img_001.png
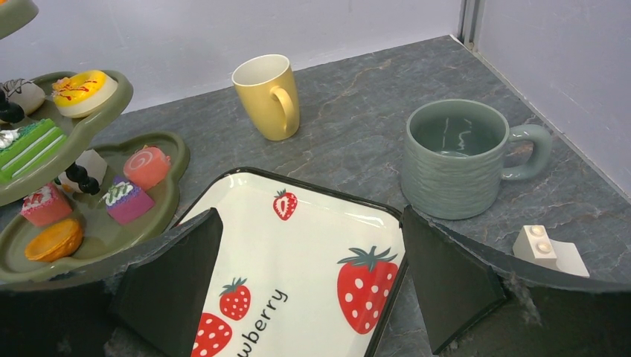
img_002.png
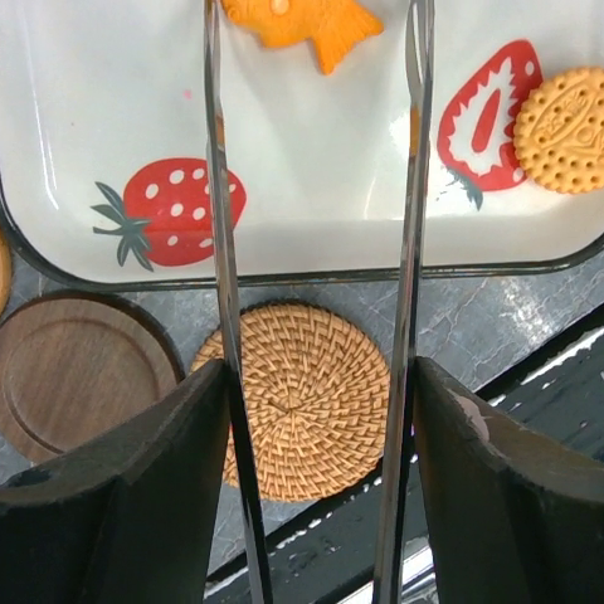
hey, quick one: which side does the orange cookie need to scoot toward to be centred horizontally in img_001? Right
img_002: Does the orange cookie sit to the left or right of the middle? Right
